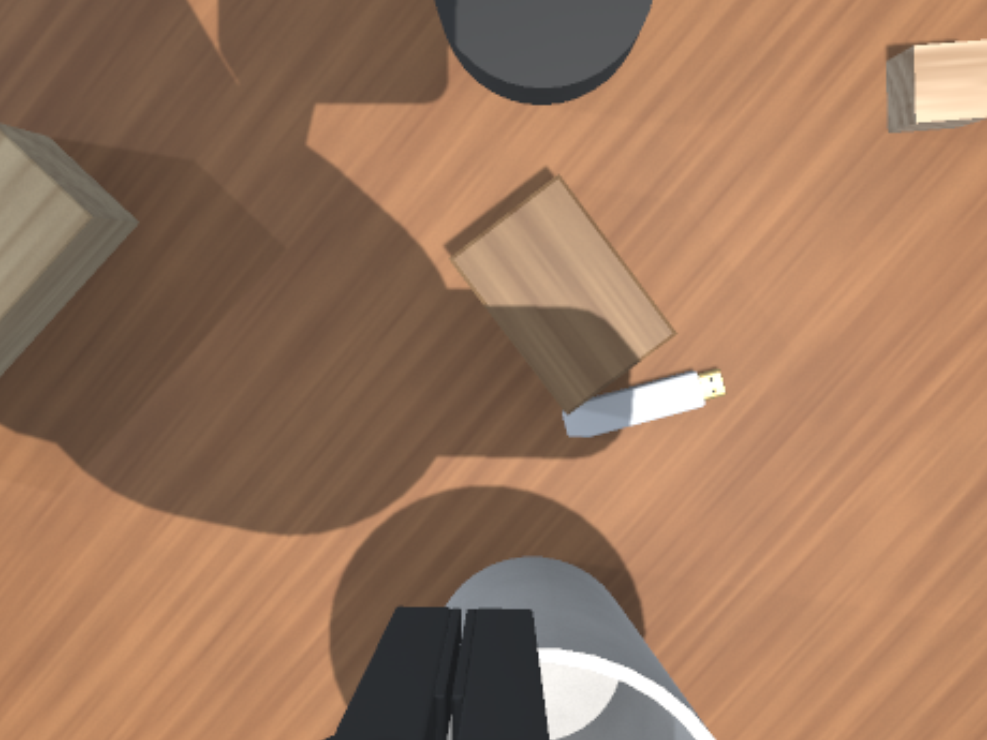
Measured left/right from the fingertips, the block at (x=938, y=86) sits 5 inches right.
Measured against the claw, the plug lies right.
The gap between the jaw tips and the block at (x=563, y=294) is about 5 inches.
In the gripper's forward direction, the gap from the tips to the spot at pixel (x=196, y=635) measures 5 inches.
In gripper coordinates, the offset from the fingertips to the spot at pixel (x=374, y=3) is 1 inch left, 5 inches up and 5 inches forward.
